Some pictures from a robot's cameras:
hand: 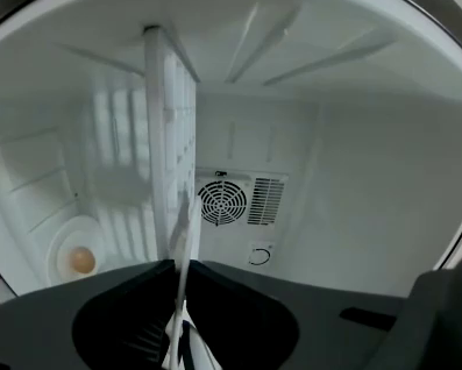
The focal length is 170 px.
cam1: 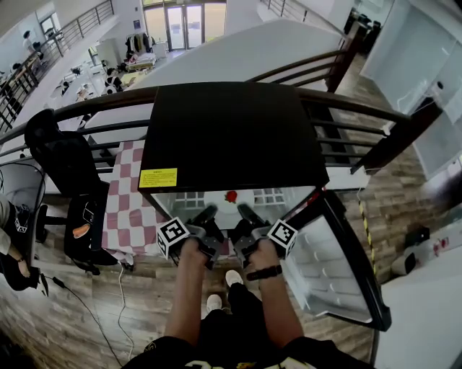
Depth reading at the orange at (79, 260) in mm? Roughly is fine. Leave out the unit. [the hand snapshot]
205
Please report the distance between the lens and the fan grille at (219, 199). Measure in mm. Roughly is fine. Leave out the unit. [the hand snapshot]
271
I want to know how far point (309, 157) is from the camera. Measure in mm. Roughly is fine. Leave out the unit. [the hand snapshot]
264
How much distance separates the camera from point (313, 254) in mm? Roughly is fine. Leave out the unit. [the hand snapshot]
245
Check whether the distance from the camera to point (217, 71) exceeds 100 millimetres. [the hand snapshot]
yep
